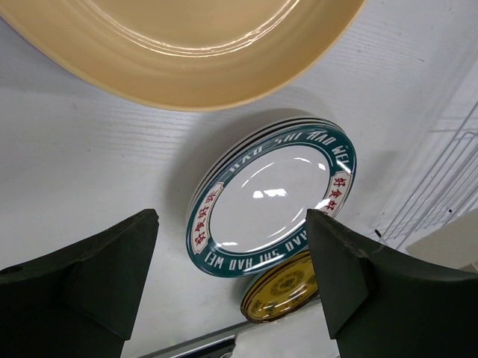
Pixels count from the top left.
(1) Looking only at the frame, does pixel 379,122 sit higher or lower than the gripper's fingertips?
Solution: In the frame, pixel 379,122 appears higher than the gripper's fingertips.
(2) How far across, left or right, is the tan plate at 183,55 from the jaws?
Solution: About 2.7 centimetres to the left, I think.
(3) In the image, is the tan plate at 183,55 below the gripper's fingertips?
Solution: No.
